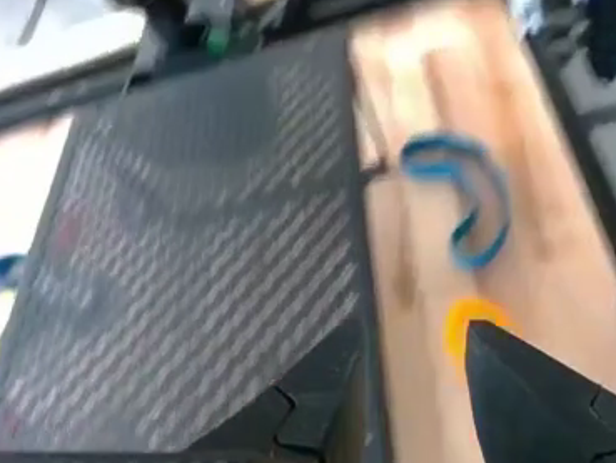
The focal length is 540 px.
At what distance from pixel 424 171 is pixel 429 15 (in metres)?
0.213

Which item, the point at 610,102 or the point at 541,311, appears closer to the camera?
the point at 541,311

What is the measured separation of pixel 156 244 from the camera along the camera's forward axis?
0.312 meters

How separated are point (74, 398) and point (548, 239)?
311 mm

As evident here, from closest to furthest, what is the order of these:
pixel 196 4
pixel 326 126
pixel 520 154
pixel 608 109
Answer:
pixel 326 126 → pixel 520 154 → pixel 196 4 → pixel 608 109

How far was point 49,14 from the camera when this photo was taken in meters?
3.122

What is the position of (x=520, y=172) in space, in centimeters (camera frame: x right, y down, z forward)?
(16.7, -4.6, 41.3)

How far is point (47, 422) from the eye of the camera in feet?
0.881

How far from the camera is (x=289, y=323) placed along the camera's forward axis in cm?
24.8

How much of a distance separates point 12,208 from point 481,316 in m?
0.529

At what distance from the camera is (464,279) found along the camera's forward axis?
37.8cm

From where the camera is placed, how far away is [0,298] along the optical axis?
0.552 metres

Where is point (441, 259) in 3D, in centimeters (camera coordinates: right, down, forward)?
(10.0, 2.1, 39.5)

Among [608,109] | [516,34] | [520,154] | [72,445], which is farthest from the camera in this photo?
[608,109]

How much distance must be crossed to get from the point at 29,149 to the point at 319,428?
720 millimetres

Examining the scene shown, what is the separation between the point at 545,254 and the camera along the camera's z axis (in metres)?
0.365

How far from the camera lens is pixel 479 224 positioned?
1.311 feet

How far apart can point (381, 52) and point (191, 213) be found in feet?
1.078

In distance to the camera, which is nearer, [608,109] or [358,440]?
[358,440]

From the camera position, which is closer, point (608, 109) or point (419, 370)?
point (419, 370)

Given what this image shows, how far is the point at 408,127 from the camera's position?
0.484 m

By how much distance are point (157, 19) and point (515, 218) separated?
0.454 m

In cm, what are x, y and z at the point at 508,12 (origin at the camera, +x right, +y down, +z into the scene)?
(19.9, -21.6, 52.4)
